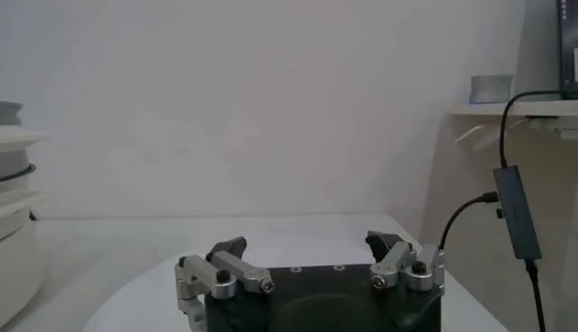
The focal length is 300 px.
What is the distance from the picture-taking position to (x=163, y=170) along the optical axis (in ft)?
1.943

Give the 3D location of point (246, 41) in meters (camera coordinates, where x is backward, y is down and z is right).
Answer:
(-0.547, -0.240, -0.084)

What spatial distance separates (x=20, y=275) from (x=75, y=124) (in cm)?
34.7

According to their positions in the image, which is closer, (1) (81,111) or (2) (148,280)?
(2) (148,280)

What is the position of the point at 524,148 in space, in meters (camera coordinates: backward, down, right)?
(-0.526, -0.042, 0.416)

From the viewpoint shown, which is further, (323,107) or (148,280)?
(323,107)

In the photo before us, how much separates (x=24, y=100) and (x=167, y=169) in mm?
281

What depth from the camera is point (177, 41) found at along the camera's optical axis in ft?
1.770

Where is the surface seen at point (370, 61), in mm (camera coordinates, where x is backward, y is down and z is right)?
(-571, -212, 152)

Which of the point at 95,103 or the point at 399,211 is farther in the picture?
the point at 399,211

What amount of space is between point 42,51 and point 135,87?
6.64 inches

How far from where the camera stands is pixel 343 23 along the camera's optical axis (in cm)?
55.2

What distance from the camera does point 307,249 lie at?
1.519 ft

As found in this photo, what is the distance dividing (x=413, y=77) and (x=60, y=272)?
2.193ft

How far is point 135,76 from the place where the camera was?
0.549 m

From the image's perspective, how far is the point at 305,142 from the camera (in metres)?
0.599

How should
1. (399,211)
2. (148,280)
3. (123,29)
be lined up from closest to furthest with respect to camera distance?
(148,280), (123,29), (399,211)

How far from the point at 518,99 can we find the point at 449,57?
186mm

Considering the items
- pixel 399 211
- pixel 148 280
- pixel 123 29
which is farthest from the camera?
pixel 399 211

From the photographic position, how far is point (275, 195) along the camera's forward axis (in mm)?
619

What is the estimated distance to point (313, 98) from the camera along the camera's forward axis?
1.903 ft

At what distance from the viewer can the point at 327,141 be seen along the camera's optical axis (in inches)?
23.66

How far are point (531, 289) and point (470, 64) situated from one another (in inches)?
17.09
